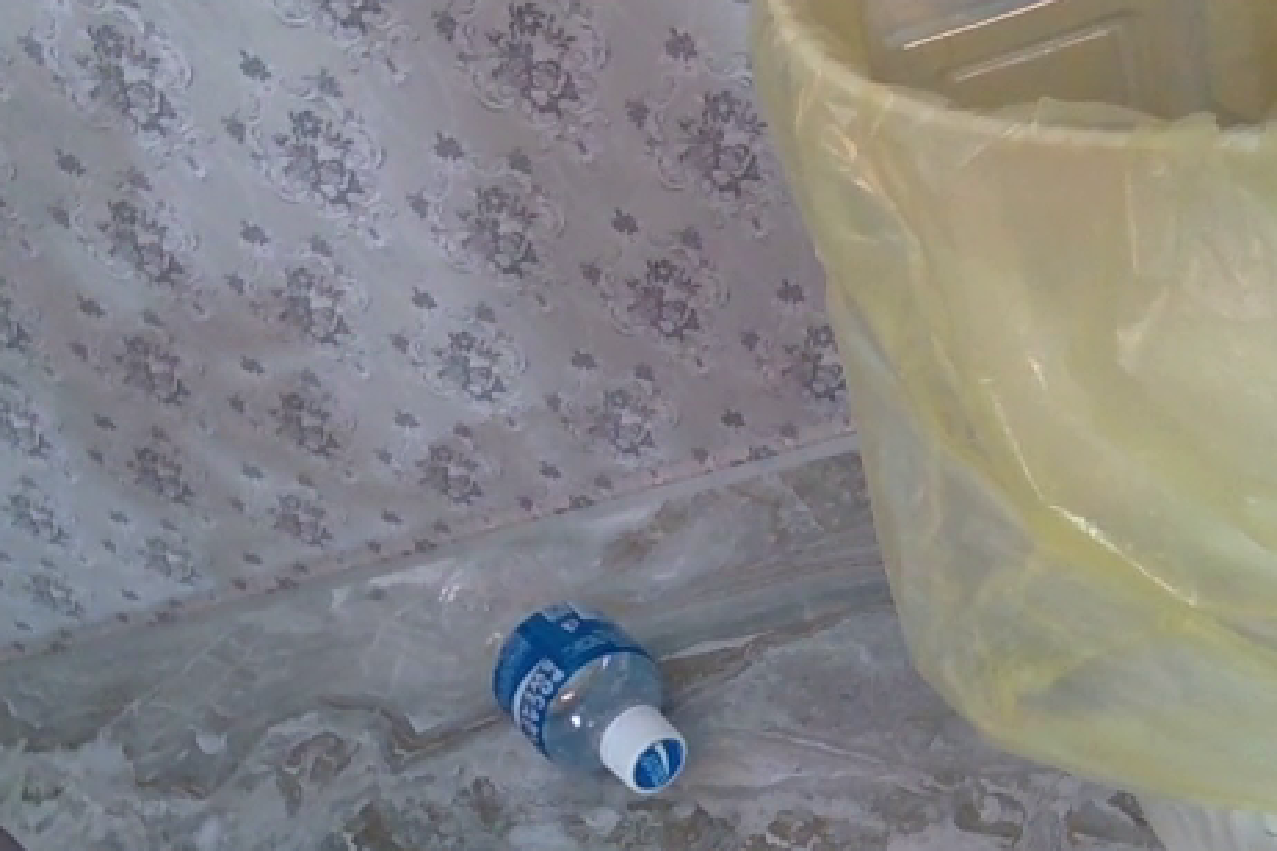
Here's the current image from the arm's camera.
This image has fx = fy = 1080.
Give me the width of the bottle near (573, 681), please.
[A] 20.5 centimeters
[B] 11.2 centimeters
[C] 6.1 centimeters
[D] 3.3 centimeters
[C] 6.1 centimeters
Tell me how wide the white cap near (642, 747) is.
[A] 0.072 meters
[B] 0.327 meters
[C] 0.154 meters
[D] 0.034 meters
[D] 0.034 meters
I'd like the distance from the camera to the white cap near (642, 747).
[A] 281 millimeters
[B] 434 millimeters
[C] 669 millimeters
[B] 434 millimeters
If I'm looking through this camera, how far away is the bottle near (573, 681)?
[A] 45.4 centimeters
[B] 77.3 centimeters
[A] 45.4 centimeters
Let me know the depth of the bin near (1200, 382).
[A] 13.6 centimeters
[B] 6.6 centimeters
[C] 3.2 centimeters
[A] 13.6 centimeters
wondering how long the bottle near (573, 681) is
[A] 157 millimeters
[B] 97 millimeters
[B] 97 millimeters
